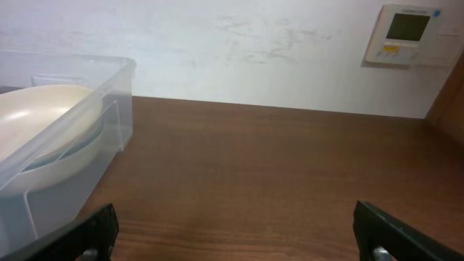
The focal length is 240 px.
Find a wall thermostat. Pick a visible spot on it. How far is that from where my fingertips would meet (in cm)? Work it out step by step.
Where the fingertips would meet: at (229, 216), depth ≈ 9.5 cm
Wall thermostat: at (407, 28), depth ≈ 51.9 cm
Ahead = object depth - fingertip depth = 51.9 - 9.5 = 42.4 cm
Right of the fingertips ≈ 39.5 cm
Down from the fingertips ≈ -26.0 cm
Straight-line distance = sqrt(ahead^2 + right^2 + down^2) = sqrt(42.4^2 + 39.5^2 + (-26.0)^2) = 63.5 cm
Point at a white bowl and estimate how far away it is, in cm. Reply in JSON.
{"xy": [32, 106], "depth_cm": 38.5}
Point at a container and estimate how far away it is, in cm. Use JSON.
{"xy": [42, 202], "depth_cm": 20.8}
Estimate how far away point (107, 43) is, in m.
0.553
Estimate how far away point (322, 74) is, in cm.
58.4
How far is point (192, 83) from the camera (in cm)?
59.9
